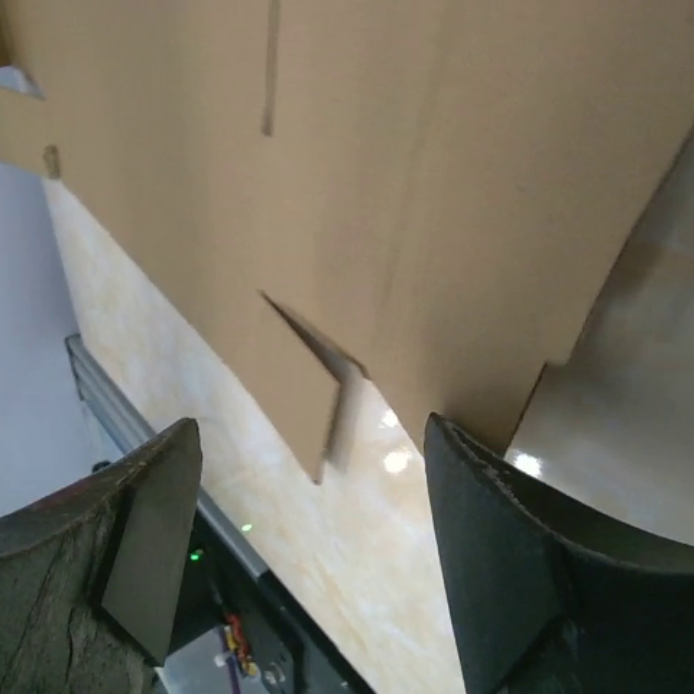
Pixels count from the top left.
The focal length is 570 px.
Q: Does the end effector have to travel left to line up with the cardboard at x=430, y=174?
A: no
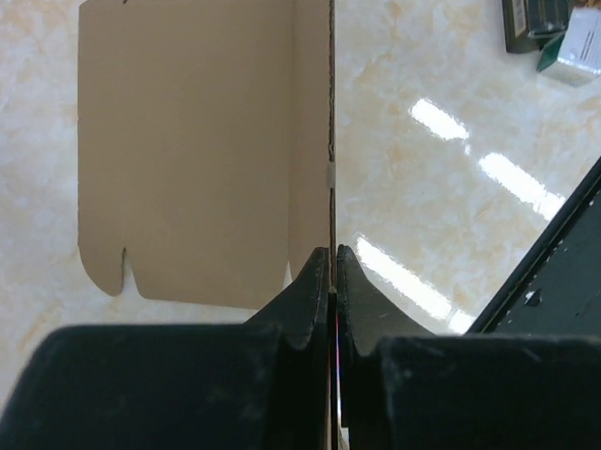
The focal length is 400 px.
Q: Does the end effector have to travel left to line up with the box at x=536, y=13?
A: no
